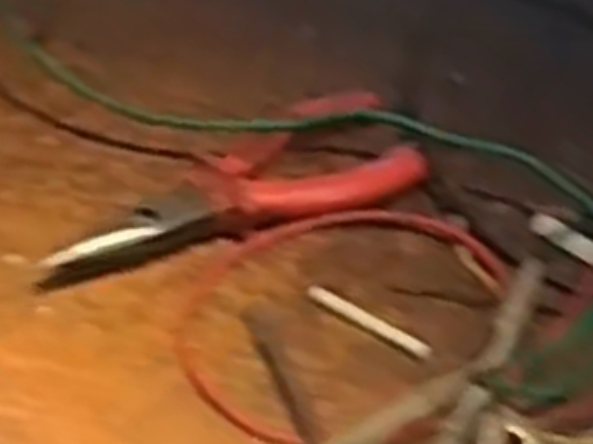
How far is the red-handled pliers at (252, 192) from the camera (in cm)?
50.0
